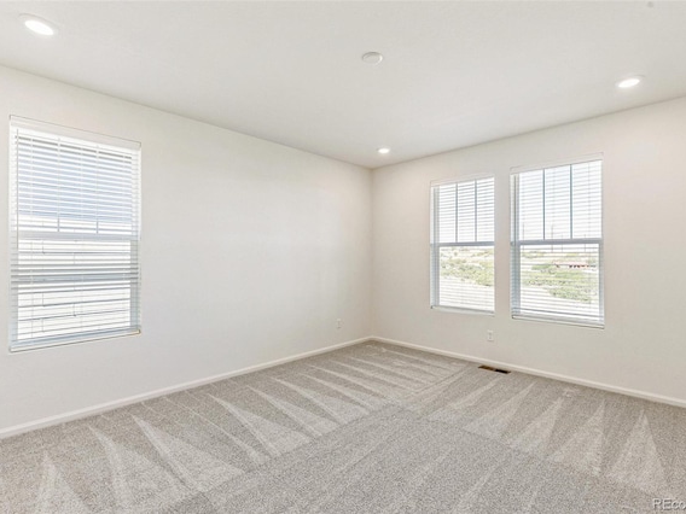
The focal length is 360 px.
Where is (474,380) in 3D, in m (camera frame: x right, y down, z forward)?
(1.35, 1.28, 3.73)

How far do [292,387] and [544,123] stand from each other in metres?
3.67

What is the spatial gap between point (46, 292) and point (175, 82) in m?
1.91

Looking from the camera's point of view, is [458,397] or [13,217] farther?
[458,397]

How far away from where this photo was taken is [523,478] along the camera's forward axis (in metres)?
2.10

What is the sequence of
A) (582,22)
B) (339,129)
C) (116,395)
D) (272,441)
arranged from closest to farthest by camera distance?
(582,22) < (272,441) < (116,395) < (339,129)

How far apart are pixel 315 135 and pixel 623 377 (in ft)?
12.8

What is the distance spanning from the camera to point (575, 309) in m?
3.68

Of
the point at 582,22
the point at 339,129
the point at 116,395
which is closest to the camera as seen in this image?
the point at 582,22

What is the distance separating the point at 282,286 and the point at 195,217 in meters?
1.31

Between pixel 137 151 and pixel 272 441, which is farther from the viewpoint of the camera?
pixel 137 151

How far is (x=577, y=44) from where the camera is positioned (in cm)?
231

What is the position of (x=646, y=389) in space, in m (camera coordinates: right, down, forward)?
(2.72, 1.19, 3.24)

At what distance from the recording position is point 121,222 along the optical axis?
125 inches

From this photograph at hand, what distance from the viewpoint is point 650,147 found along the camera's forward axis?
3228 mm

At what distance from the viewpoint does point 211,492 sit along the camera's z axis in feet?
6.49

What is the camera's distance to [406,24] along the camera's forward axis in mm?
2124

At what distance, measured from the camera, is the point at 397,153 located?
477 centimetres

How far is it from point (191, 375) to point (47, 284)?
4.79 ft

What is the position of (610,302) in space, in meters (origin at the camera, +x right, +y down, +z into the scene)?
(2.55, 0.43, 3.44)

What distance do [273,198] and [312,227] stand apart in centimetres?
70

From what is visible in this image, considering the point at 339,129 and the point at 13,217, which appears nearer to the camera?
the point at 13,217

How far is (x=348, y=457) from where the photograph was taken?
2.32m
